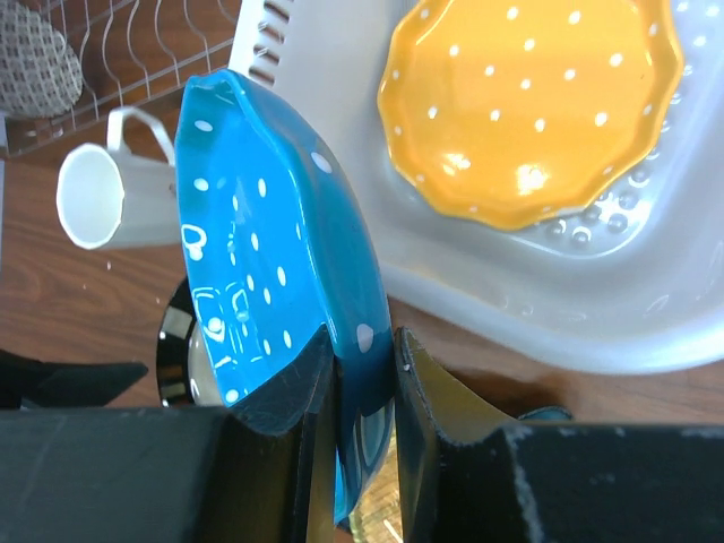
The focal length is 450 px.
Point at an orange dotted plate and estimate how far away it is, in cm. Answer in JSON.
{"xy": [522, 104], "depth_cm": 31.2}
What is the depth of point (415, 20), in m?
0.327
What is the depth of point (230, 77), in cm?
14.7
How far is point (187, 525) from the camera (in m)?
0.029
